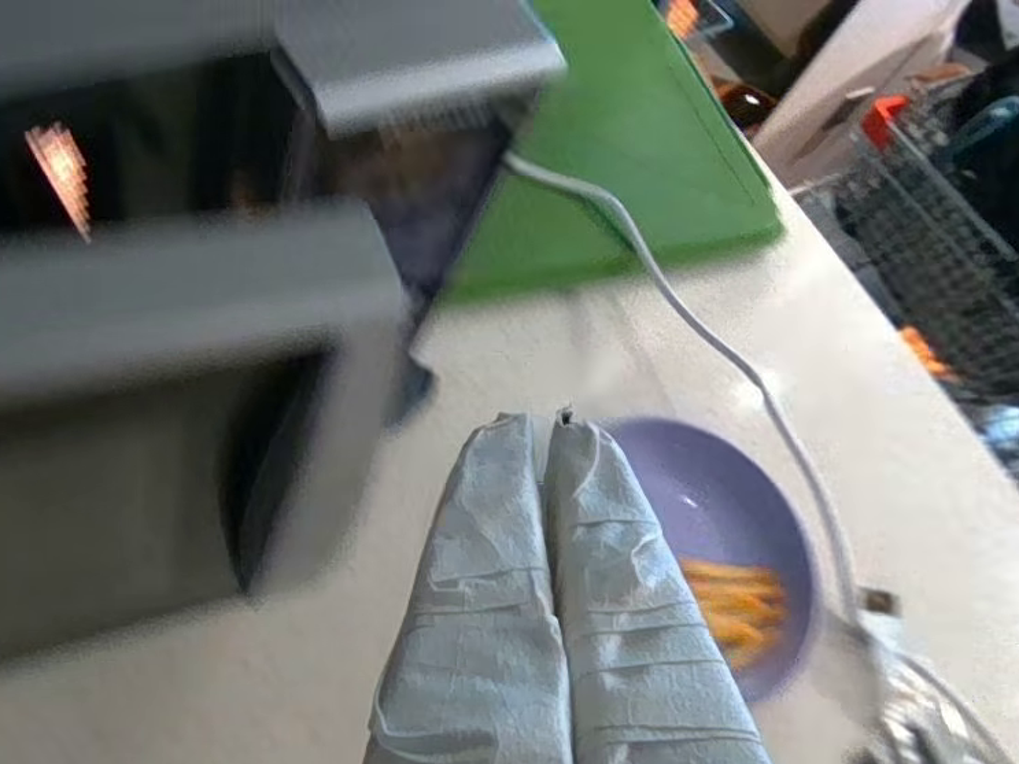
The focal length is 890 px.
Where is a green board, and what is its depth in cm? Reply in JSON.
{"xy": [631, 128], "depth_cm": 73.6}
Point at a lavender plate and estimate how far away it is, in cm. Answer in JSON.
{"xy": [723, 509], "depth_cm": 60.0}
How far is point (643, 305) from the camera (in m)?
0.674
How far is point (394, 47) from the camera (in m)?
0.285
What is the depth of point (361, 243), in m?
0.240
